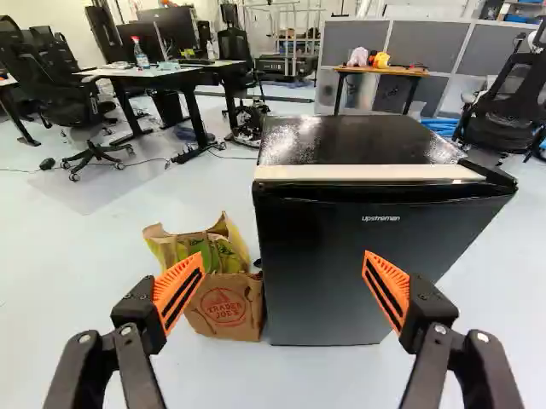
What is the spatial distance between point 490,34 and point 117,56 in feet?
18.541

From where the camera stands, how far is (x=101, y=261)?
3.793 feet

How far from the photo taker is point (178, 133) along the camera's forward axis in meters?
2.724

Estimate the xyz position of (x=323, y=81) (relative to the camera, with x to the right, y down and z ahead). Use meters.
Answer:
(0.626, -1.941, 2.995)

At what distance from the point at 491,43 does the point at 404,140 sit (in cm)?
305.5

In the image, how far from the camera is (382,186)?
13.71 inches

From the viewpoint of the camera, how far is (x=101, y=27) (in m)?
3.373

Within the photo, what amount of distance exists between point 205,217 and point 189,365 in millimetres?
882

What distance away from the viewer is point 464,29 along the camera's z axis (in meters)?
2.086

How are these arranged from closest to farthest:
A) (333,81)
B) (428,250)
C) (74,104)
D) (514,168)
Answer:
(428,250) → (74,104) → (514,168) → (333,81)

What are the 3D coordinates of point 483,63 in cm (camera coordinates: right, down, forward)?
(230.5, -170.6, 222.2)

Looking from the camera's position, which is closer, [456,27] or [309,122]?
[309,122]

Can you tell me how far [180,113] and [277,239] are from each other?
3.462 metres

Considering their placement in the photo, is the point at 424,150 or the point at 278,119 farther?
the point at 278,119

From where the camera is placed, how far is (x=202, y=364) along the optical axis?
78.7 cm

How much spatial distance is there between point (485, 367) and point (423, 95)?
3.450m

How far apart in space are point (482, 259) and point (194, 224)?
1.760m

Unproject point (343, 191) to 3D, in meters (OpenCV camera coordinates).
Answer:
(0.107, -0.037, 0.350)

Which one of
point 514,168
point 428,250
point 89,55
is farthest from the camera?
point 89,55

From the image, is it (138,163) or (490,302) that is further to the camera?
(138,163)

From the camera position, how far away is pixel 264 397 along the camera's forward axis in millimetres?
711

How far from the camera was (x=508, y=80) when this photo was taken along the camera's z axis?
4.173 ft

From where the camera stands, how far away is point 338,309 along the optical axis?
0.618m
